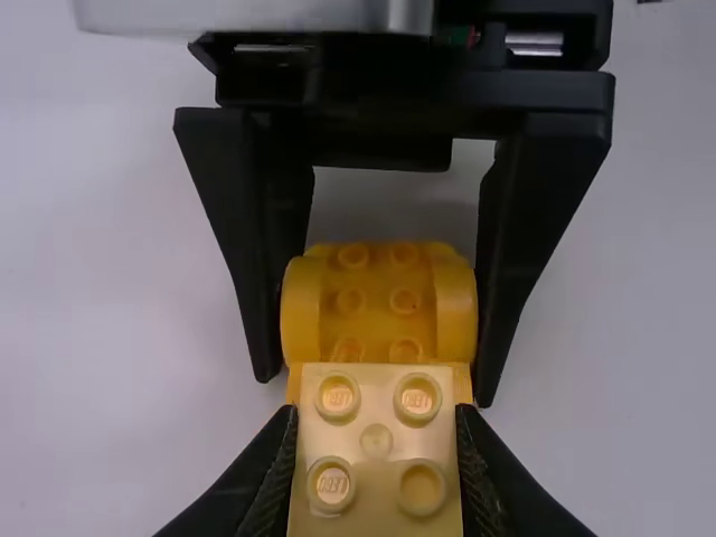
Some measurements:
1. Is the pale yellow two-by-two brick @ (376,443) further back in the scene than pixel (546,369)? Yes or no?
No.
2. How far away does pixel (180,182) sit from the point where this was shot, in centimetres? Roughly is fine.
I'd estimate 19 centimetres.
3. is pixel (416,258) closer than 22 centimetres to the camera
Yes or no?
Yes.
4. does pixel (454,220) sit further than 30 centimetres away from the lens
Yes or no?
No.
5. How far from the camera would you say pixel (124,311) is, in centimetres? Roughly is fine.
About 16 centimetres.
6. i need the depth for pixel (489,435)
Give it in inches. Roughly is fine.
It's roughly 3 inches from the lens.
